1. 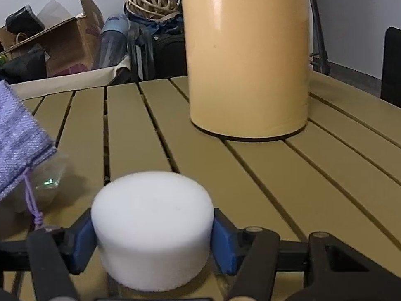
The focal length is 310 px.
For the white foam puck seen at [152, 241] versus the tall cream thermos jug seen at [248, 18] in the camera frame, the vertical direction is down.
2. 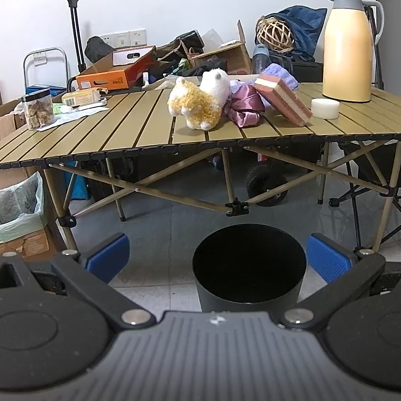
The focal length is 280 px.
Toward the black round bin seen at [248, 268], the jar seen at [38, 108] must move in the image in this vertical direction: down.
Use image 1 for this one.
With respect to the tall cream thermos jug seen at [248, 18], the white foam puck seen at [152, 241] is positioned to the left in the frame.
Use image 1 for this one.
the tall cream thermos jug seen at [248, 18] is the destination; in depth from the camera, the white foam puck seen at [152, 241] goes farther
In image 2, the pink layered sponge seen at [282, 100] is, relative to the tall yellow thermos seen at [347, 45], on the left.
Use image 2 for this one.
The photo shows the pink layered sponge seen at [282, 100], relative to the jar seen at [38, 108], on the right.
